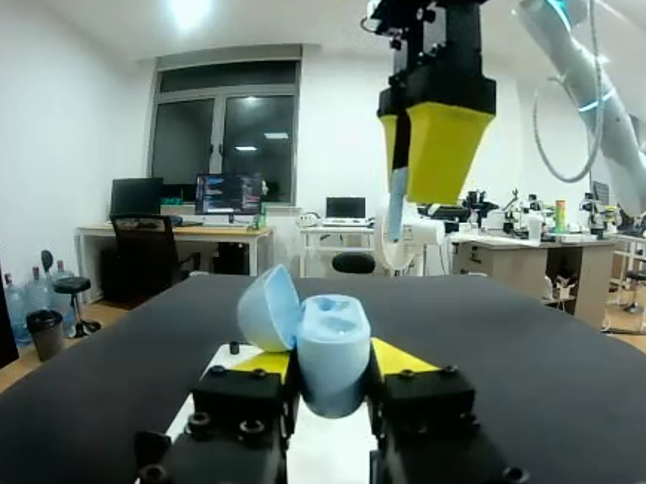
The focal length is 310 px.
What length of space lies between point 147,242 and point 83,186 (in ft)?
3.66

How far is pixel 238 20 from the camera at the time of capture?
2.02m

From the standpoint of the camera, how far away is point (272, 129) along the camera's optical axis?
8.916 ft

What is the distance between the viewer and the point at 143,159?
104.34 inches

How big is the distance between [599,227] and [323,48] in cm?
272.3

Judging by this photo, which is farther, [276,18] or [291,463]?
[276,18]

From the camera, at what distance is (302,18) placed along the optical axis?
2072 mm

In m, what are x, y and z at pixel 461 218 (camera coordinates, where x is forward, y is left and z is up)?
(1.680, -0.797, 0.126)

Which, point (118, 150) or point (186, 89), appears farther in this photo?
point (186, 89)

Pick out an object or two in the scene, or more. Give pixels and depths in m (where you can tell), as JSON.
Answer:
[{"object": "case", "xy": [330, 363], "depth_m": 0.085}, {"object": "earbud", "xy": [397, 204]}]

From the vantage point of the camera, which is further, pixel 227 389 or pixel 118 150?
pixel 118 150

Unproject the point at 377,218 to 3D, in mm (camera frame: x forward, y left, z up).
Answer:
(1181, -210, 87)

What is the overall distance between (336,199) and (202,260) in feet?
3.78

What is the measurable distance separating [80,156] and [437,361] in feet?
9.07

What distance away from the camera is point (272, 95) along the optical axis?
268.5 cm

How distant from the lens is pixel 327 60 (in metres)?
2.56

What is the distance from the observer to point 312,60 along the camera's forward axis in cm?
256.5

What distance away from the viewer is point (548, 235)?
1.35 meters
